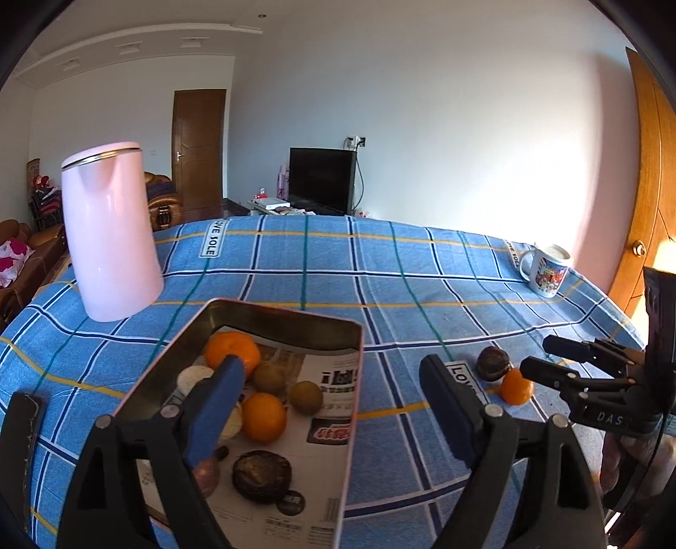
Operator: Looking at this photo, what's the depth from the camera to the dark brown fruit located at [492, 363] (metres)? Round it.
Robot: Around 0.22 metres.
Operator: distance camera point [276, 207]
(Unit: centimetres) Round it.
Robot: It's about 204 centimetres away.
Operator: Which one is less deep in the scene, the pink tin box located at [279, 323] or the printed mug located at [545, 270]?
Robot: Closer: the pink tin box
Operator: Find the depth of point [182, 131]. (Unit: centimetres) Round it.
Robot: Depth: 299 centimetres.
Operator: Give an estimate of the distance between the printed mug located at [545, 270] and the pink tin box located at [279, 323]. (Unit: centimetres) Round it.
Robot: The distance is about 50 centimetres.
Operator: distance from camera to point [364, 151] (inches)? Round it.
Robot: Estimated at 62 inches.
